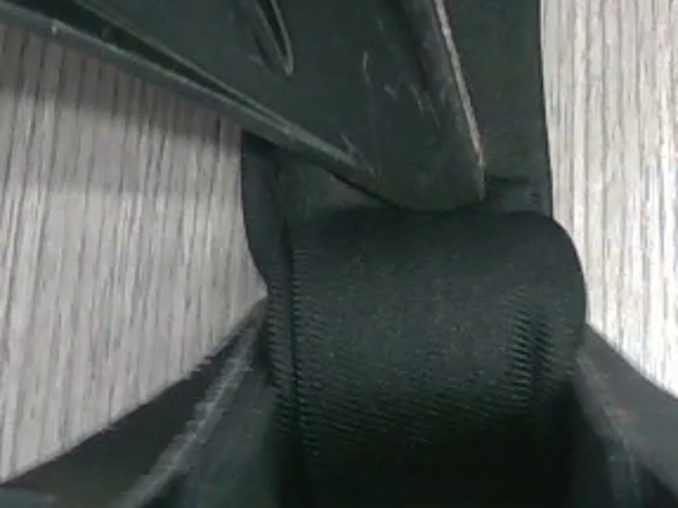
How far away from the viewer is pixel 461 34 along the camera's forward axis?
0.162 metres

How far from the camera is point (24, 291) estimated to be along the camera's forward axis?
0.162m

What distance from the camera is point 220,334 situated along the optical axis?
15.8cm

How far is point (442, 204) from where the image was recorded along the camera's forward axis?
0.130m

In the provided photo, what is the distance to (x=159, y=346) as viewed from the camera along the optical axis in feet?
0.521

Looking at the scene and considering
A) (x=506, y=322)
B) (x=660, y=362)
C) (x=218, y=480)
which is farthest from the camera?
(x=660, y=362)

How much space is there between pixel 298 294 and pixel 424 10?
0.040 m

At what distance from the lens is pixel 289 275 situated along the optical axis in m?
0.126

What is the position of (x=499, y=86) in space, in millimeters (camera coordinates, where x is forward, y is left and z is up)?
(159, -28, 29)

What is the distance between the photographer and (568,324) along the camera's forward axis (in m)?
0.121

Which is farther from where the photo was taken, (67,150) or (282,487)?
(67,150)

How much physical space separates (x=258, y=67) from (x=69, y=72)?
61 mm

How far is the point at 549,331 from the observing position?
0.392 ft

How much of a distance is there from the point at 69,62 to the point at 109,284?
1.62 inches

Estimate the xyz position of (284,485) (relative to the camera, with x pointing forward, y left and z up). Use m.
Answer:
(0.129, 0.007, -0.031)

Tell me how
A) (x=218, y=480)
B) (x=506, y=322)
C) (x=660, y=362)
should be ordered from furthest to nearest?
(x=660, y=362), (x=506, y=322), (x=218, y=480)

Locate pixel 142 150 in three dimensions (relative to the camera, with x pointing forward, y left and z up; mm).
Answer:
(166, 34, 18)

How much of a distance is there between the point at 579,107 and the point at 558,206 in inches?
0.74

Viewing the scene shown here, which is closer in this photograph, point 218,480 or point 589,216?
point 218,480

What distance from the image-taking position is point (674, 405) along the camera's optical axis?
0.098 m

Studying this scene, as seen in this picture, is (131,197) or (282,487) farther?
(131,197)

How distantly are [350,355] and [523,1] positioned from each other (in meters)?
0.079
